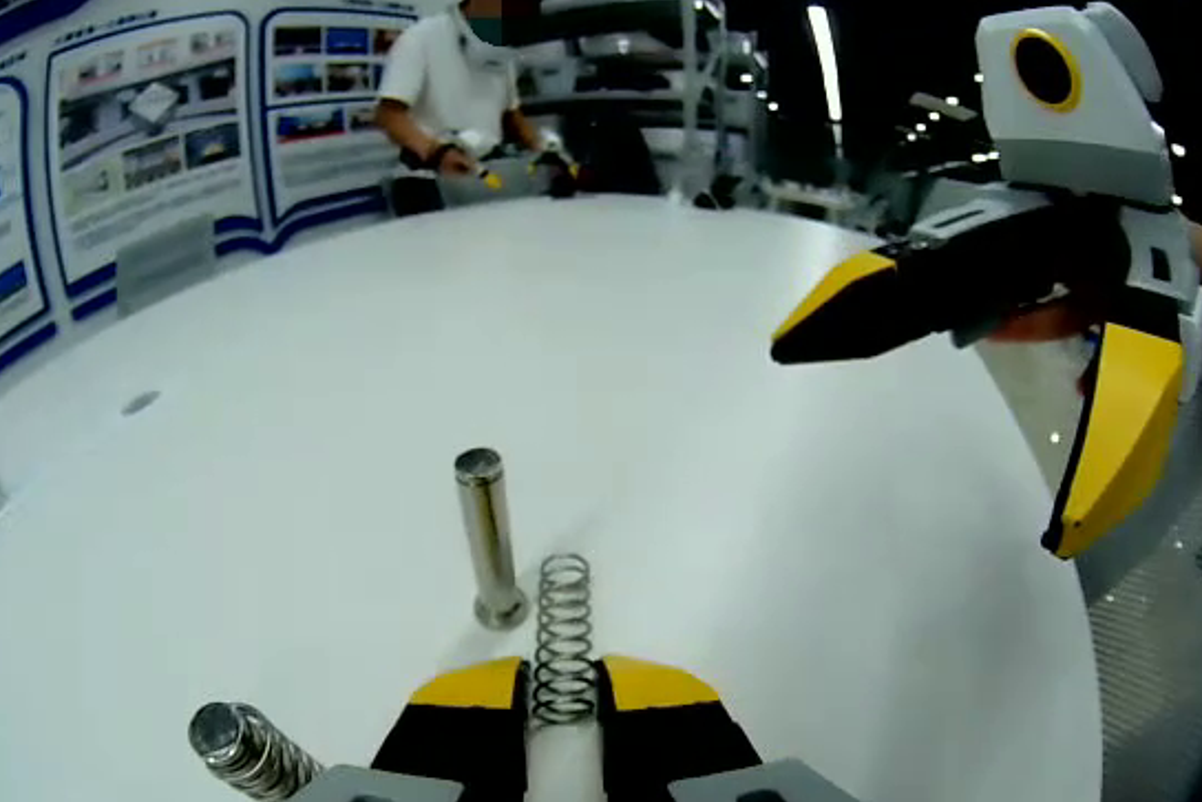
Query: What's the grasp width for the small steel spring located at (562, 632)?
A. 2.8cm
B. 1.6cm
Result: B. 1.6cm
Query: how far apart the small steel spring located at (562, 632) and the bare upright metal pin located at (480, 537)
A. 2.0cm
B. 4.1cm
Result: B. 4.1cm
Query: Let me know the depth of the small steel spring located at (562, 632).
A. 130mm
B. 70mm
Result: A. 130mm
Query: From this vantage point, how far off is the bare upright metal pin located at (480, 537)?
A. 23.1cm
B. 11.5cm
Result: B. 11.5cm
